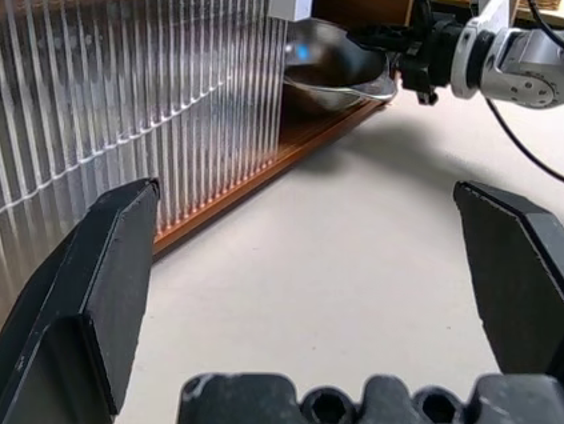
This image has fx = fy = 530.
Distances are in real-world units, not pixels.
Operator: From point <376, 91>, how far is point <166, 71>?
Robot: roughly 232 millimeters
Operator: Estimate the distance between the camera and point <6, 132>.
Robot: roughly 210 millimeters
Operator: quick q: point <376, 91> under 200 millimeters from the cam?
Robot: no
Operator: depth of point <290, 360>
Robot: roughly 267 millimeters
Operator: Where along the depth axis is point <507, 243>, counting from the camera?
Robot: roughly 91 millimeters
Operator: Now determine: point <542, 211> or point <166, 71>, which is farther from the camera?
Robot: point <166, 71>
